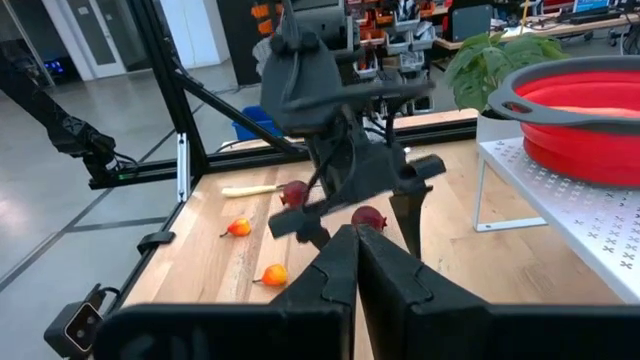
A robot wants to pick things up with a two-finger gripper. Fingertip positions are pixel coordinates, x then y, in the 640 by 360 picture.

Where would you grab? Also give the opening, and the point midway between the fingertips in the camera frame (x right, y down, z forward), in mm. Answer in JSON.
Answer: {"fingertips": [[261, 291], [291, 270]], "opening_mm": 50, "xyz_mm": [-59, 133, 433]}

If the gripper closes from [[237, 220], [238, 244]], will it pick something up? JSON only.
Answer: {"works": true}

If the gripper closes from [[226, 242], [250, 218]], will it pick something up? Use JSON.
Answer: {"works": true}

